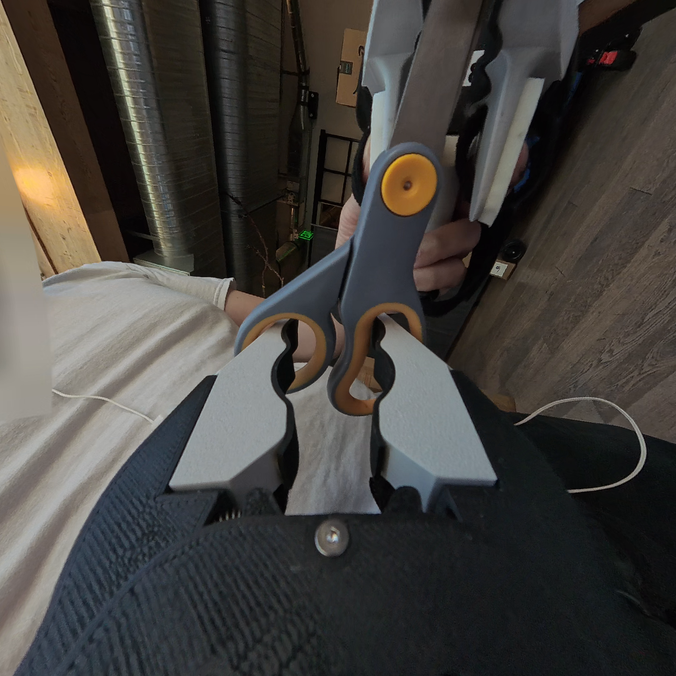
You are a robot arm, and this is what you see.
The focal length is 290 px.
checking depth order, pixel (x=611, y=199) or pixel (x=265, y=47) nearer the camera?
Should be pixel (x=611, y=199).
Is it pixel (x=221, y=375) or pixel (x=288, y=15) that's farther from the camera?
I'd go with pixel (x=288, y=15).
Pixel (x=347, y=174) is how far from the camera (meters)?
It's about 4.62 metres away.
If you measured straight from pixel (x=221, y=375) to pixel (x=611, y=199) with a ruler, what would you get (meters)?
It's about 2.03 metres.
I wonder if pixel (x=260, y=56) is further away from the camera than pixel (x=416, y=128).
Yes.
